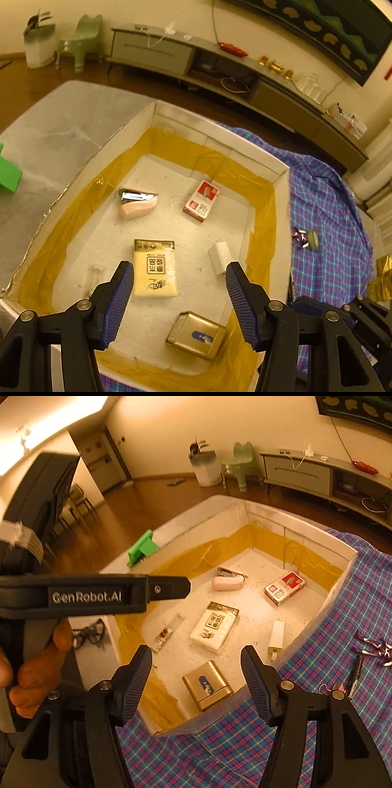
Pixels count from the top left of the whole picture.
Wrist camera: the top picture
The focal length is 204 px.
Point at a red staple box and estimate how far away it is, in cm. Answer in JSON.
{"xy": [201, 201], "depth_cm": 32.6}
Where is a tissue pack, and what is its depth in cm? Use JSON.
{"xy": [155, 268], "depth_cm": 24.5}
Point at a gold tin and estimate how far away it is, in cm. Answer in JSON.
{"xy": [197, 337], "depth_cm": 19.4}
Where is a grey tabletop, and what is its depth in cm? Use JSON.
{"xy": [56, 126], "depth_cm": 35.4}
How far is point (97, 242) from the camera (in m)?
0.265
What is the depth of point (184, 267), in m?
0.281
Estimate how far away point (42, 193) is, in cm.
27.9
